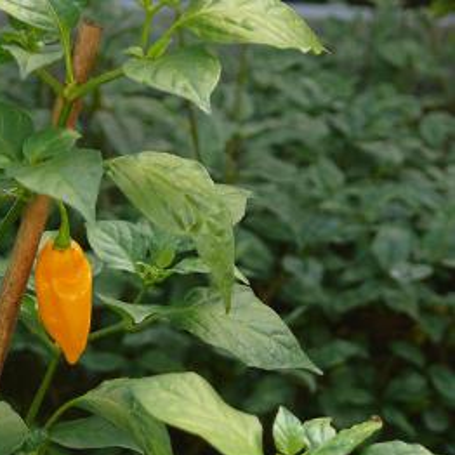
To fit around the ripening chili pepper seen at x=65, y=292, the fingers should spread 2.6 cm.
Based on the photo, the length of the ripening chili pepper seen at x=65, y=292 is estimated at 7.5 cm.
